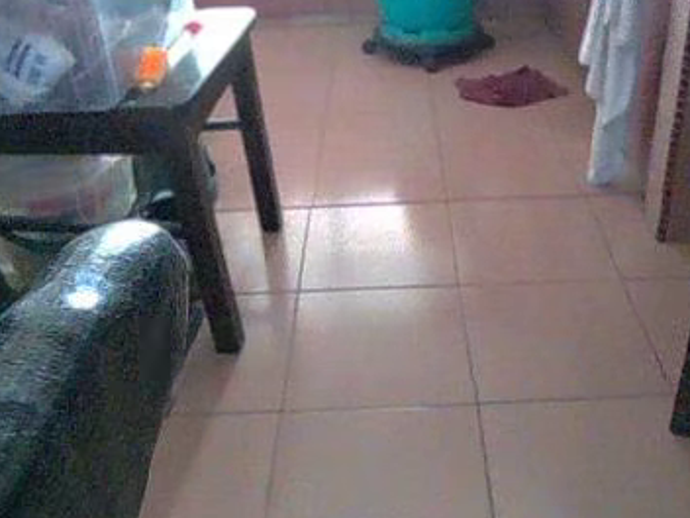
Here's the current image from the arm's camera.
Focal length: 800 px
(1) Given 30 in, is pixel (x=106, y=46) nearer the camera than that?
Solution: No
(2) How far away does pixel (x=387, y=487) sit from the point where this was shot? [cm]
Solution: 98.7 cm
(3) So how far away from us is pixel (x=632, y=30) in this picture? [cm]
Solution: 128.9 cm
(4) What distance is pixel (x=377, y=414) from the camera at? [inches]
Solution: 42.6 in
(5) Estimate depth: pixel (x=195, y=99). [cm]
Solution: 99.8 cm
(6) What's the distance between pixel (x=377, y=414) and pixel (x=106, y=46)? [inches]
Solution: 22.7 in
